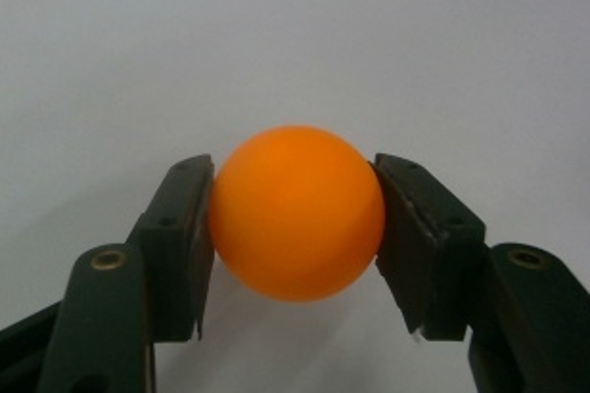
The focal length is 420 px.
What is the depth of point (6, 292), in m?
0.115
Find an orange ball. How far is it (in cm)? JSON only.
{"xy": [295, 209], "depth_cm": 6.9}
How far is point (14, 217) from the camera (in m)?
0.127
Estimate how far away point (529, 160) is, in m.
0.189
